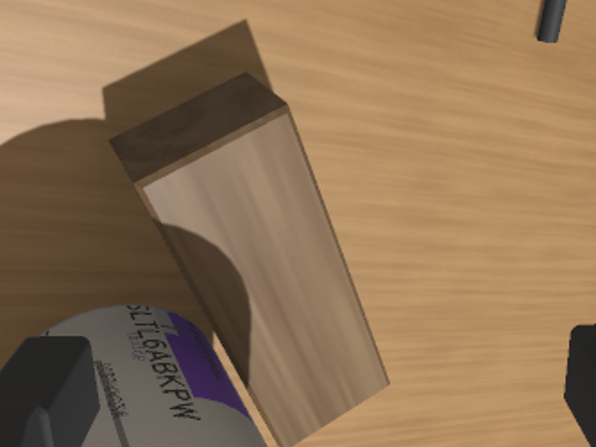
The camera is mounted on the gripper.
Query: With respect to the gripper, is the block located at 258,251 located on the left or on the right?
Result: My answer: left.
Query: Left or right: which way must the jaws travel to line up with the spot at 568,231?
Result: Right, no doubt.
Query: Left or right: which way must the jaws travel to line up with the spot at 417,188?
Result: Right.
